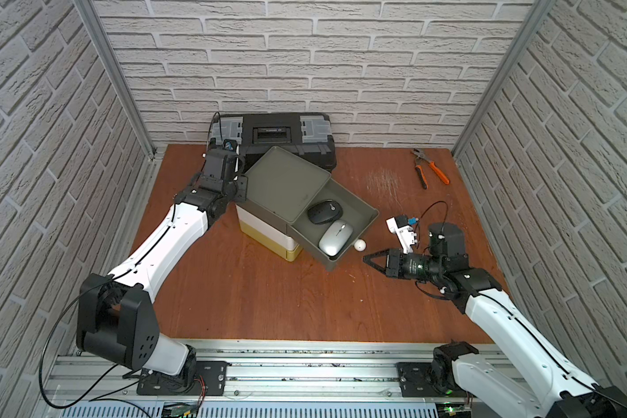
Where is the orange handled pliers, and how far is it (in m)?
(418, 163), 1.197 m
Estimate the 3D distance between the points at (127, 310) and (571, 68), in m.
1.045
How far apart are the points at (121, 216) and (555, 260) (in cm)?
126.7
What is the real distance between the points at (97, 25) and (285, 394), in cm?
106.8
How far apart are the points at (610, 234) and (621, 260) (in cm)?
5.3
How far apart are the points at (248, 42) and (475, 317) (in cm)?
87.1
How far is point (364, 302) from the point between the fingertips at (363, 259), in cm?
16.4
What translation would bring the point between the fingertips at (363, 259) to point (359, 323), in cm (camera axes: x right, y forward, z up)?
0.3, 5.4, -17.9
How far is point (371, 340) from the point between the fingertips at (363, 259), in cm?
21.6
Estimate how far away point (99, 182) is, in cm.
94.1
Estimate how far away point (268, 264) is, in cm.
94.2
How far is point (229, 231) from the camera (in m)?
1.018
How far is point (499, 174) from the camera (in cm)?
102.4
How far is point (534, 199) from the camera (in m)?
0.874
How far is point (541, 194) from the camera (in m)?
0.853
